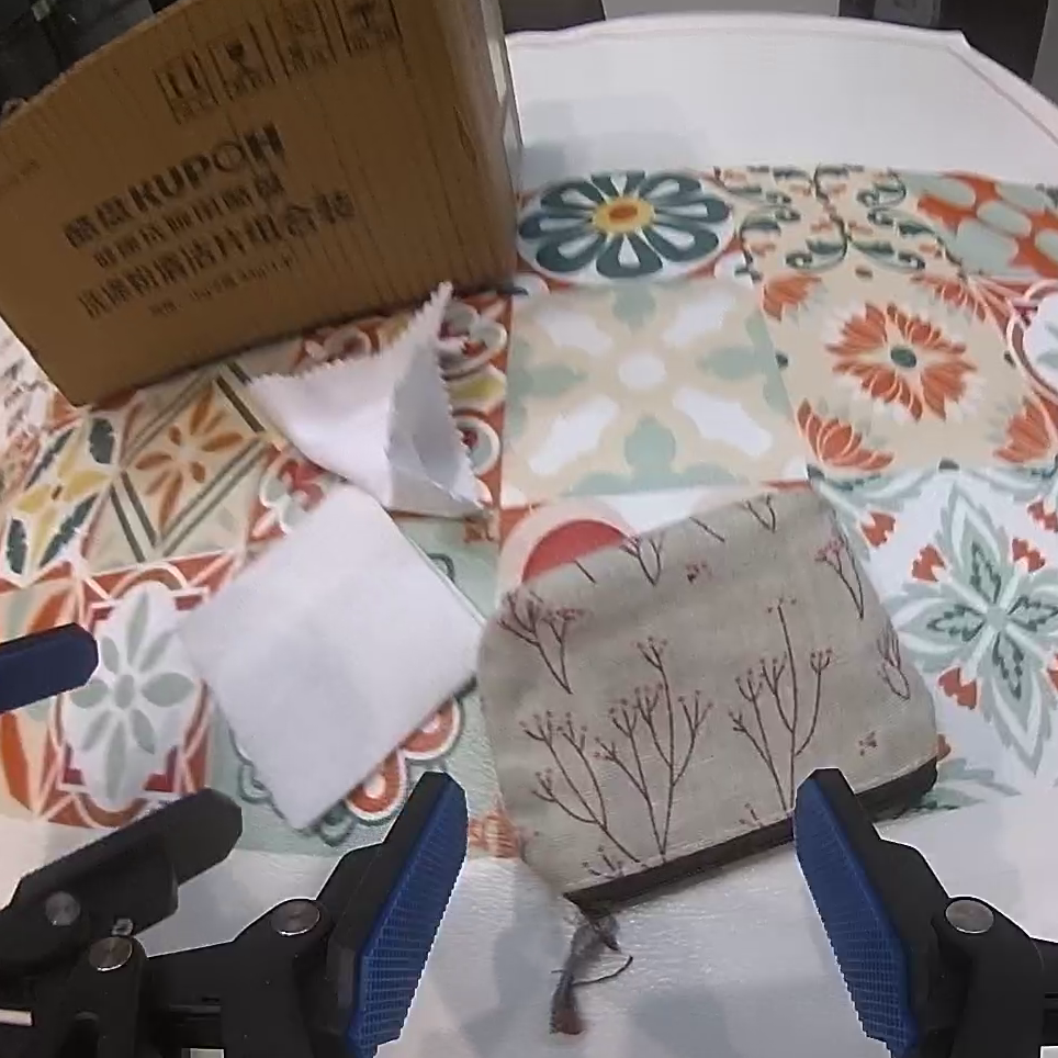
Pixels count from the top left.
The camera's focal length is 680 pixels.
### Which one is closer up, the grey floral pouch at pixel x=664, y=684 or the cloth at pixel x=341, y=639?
grey floral pouch

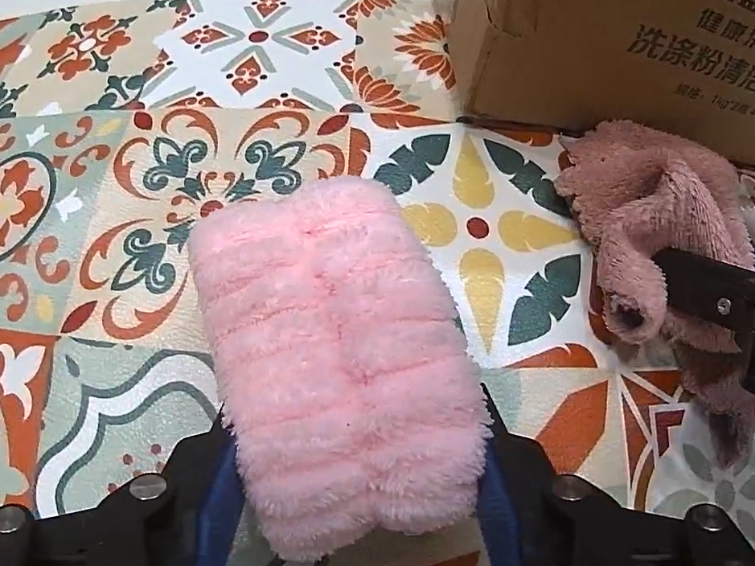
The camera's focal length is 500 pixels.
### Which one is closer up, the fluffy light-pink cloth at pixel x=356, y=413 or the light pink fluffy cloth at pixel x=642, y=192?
fluffy light-pink cloth

